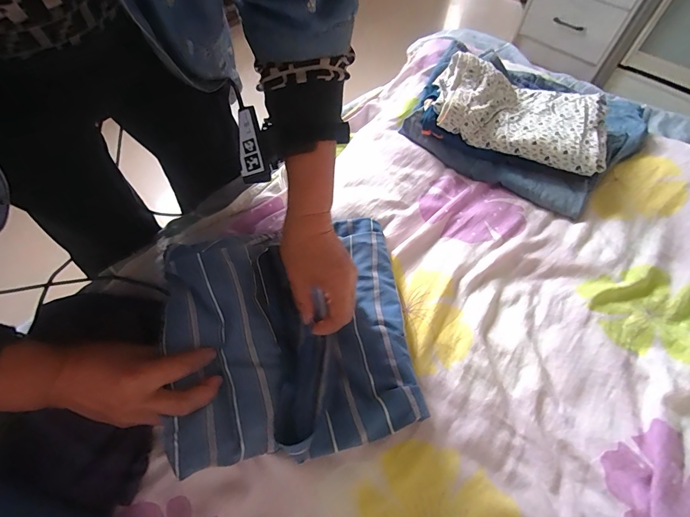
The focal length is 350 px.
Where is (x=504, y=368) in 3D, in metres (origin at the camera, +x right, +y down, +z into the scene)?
(0.186, 0.130, 0.422)

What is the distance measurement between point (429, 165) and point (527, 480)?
445mm

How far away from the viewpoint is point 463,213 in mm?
539

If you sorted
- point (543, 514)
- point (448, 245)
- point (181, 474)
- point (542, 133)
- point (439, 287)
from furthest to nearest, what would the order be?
point (542, 133), point (448, 245), point (439, 287), point (543, 514), point (181, 474)

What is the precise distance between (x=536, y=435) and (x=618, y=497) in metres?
0.078

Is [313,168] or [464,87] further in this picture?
[464,87]

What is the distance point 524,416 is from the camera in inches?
15.37

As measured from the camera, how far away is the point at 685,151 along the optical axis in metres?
0.614

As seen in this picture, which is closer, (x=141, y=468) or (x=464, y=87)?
(x=141, y=468)

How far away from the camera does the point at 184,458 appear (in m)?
0.291

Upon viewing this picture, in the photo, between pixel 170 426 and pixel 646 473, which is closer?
pixel 170 426

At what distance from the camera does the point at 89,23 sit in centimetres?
32.0

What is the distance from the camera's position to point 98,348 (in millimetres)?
321

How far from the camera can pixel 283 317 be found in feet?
1.369

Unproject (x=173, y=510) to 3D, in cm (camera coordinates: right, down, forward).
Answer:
(-16.6, 24.4, 32.9)

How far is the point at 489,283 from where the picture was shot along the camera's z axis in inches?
18.95

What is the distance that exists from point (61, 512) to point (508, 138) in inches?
28.00

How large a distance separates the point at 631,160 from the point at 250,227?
0.625 meters

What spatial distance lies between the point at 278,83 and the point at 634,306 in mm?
508

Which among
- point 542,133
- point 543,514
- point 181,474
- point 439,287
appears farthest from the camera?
point 542,133

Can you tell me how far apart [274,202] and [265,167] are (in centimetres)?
22.2

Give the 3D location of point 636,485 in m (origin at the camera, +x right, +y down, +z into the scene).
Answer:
(0.286, 0.225, 0.357)

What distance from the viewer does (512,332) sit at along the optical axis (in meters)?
0.444
